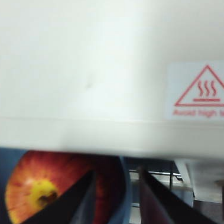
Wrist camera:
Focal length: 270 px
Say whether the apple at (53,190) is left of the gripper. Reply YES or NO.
YES
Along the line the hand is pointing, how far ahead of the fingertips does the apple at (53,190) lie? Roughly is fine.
around 1 centimetre
